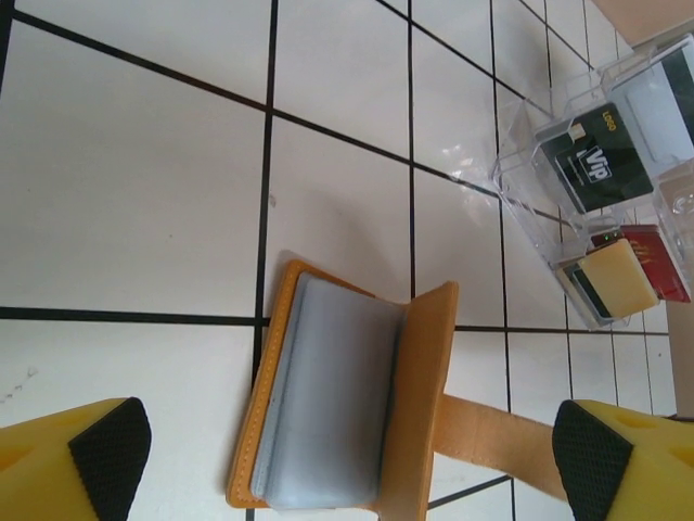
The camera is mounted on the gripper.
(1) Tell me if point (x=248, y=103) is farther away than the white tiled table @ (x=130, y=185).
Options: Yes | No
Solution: Yes
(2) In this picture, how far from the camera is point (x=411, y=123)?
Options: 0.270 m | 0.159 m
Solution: 0.270 m
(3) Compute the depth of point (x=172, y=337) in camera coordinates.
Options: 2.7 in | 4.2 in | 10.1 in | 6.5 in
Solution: 6.5 in
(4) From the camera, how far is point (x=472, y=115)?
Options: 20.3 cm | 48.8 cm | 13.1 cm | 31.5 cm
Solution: 31.5 cm
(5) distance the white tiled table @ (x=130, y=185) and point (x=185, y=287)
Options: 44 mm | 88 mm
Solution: 44 mm
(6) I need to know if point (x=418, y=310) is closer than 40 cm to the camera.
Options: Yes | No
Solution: Yes
